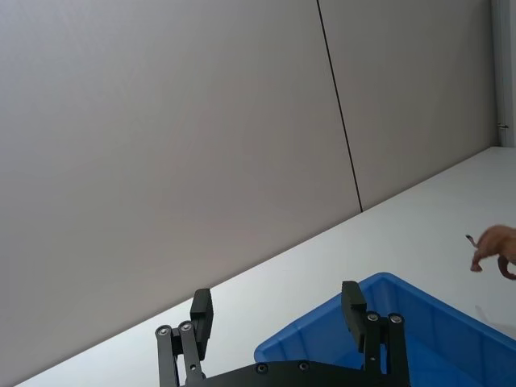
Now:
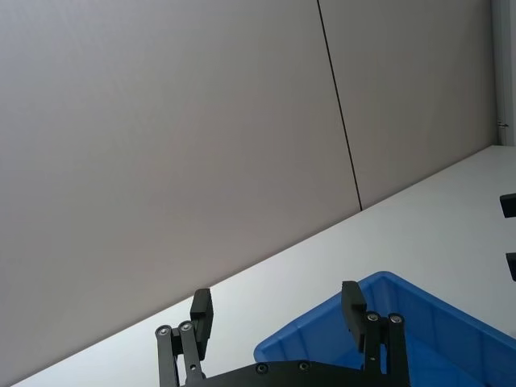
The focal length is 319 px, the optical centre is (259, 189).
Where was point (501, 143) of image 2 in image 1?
[501, 144]
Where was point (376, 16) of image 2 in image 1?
[376, 18]
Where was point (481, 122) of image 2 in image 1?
[482, 123]
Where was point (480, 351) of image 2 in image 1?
[480, 351]
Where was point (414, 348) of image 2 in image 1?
[414, 349]
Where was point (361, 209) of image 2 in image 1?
[362, 210]
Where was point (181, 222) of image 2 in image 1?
[182, 222]
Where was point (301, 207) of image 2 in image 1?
[302, 208]
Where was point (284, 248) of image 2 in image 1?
[284, 249]
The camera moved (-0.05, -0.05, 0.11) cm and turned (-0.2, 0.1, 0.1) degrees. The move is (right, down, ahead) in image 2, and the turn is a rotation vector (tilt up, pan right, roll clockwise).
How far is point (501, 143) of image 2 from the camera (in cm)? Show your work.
Match in image 1: (501, 144)
Lens distortion: small
With the camera's turn undone = (501, 144) rotated by (0.2, -0.1, -0.1) degrees = (500, 143)
Disparity in x = 500 - 501 = -1 px, too small to triangulate
Estimated depth ≈ 78.6 cm
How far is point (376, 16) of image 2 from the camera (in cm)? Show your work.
Match in image 1: (376, 18)
Lens distortion: small
With the camera's turn undone = (376, 18) rotated by (0.2, -0.1, -0.1) degrees = (375, 16)
Disparity in x = 375 - 376 = -1 px, too small to triangulate
Estimated depth ≈ 60.9 cm
